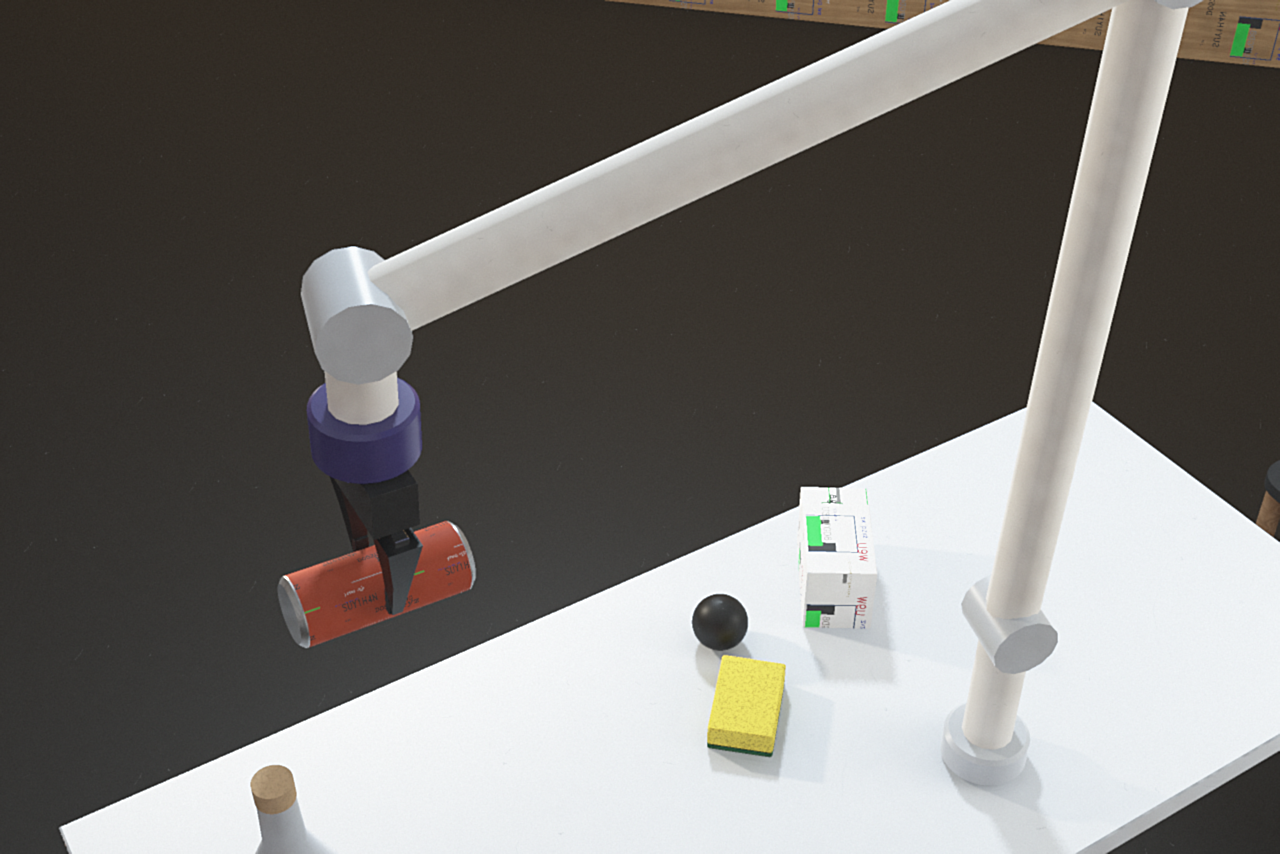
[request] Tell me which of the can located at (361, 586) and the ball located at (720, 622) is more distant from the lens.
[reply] the ball
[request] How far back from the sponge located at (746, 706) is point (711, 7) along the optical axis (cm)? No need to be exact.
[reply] 290 cm
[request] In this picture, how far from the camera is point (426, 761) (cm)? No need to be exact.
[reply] 153 cm
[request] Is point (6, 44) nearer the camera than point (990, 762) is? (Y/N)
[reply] N
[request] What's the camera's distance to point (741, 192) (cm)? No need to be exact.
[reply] 372 cm
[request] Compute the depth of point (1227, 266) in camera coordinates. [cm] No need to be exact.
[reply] 348 cm
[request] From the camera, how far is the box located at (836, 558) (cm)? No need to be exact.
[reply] 163 cm
